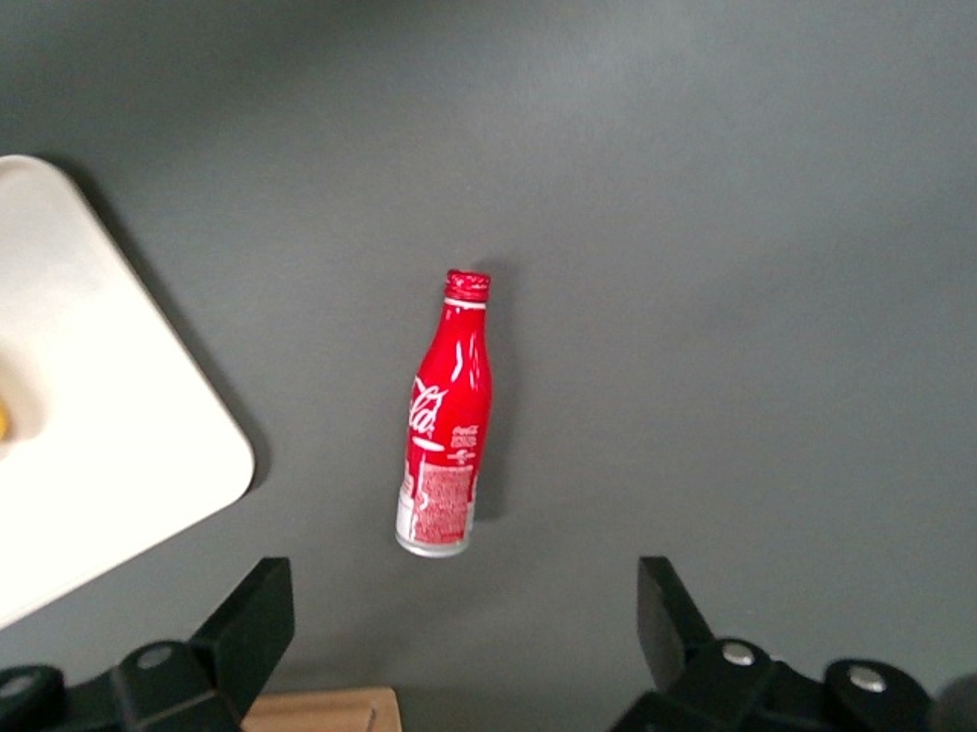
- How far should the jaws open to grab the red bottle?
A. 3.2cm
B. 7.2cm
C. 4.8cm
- C. 4.8cm
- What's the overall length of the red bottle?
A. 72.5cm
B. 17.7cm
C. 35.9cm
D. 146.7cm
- B. 17.7cm
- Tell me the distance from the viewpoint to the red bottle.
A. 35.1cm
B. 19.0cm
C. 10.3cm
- A. 35.1cm
